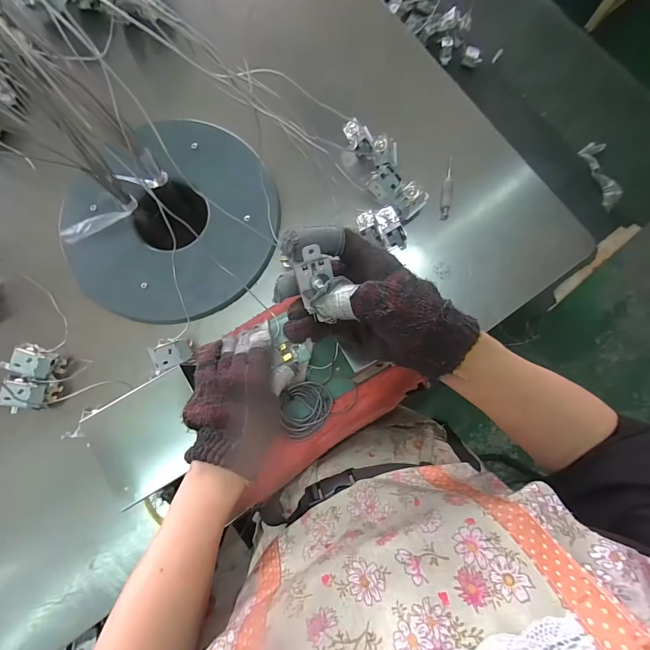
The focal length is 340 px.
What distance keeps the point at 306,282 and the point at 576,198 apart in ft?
2.76

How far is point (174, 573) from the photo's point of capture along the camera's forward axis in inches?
11.42

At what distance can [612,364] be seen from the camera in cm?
136.0

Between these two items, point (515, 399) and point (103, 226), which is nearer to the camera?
point (515, 399)

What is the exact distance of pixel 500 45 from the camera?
0.85 meters

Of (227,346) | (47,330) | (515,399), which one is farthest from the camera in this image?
(47,330)

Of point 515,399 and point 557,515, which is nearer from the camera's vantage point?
point 557,515

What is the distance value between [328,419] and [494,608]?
0.933 ft

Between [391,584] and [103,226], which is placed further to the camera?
[103,226]

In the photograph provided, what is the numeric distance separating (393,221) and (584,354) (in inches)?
50.65

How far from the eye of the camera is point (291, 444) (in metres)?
0.46

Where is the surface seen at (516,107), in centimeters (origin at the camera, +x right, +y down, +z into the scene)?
(47.9, -54.4, 86.1)

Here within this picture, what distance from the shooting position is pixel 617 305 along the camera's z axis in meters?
1.38

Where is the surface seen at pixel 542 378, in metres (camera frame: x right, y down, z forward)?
(0.201, 0.049, 0.319)

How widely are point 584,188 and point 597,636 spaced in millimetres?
926

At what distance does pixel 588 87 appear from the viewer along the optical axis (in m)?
0.79

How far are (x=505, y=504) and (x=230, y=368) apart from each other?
0.27 metres

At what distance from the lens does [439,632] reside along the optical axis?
190 millimetres

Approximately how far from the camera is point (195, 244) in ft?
1.64

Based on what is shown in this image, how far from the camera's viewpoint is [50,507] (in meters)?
0.60

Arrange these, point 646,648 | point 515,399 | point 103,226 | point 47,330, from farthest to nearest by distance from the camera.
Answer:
point 47,330 → point 103,226 → point 515,399 → point 646,648

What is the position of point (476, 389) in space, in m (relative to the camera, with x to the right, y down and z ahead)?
(0.137, 0.058, 0.312)

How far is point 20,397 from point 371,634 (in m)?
0.49
